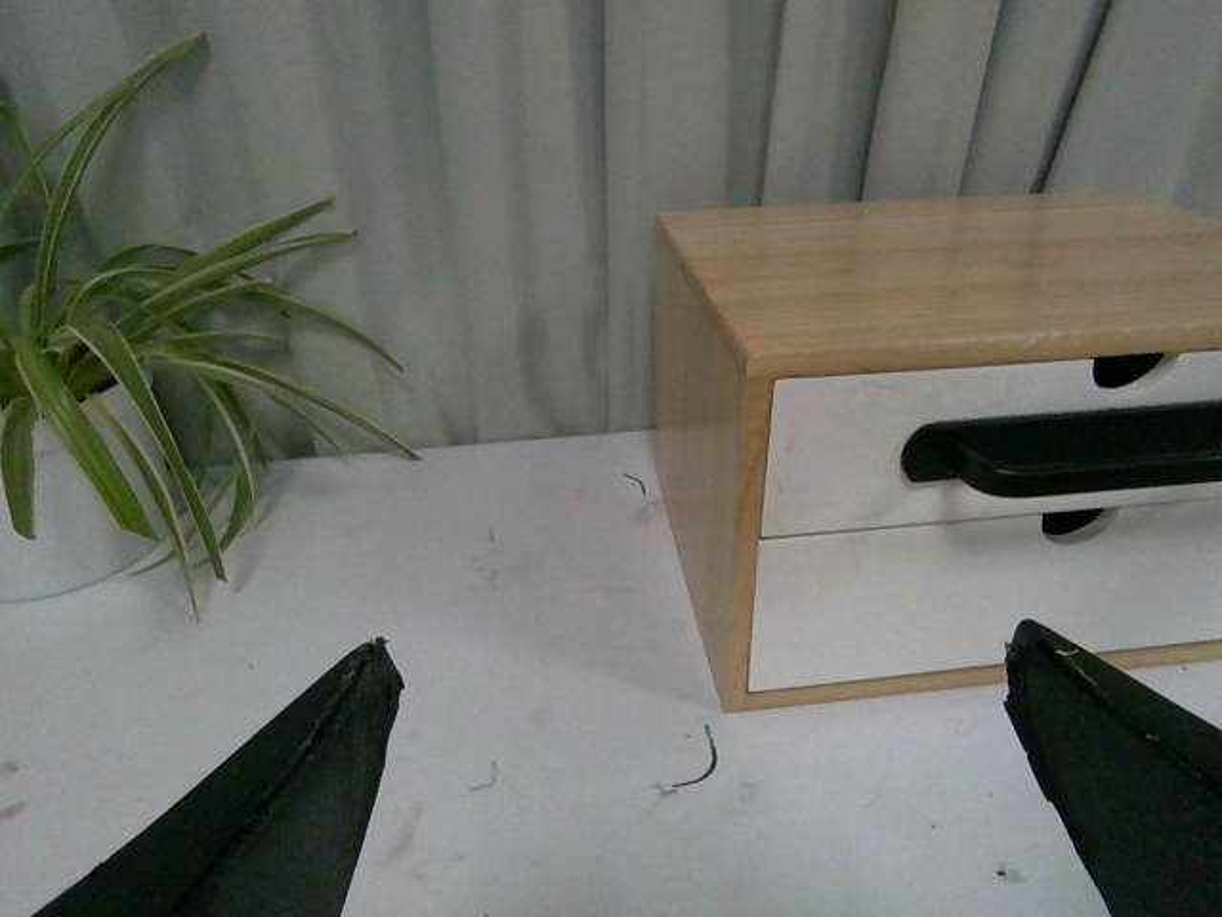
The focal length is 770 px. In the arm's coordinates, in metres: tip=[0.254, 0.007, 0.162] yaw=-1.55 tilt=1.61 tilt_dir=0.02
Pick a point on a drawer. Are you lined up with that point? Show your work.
Drawer: pixel (831, 449)
Spot straight below the gripper: below the image
Gap right in the image ≈ 0.086 m
Gap up in the image ≈ 0.211 m
Image right, in the arm's axes = (cos(yaw), sin(yaw)) = (cos(-1.55), sin(-1.55)) = (0.021, -1.000)
Image up, in the arm's axes = (-sin(yaw), cos(yaw)) = (1.000, 0.021)
Move = gap right * image right + gap up * image up = 0.086 * (0.021, -1.000) + 0.211 * (1.000, 0.021) = (0.213, -0.082) m
Goal = tip + move = (0.254, 0.007) + (0.213, -0.082) = (0.467, -0.075) m
Length of the move = sqrt(0.213^2 + (-0.082)^2) = 0.228 m
Lined up (within 0.02 m)? 0.228 >= 0.02, so no
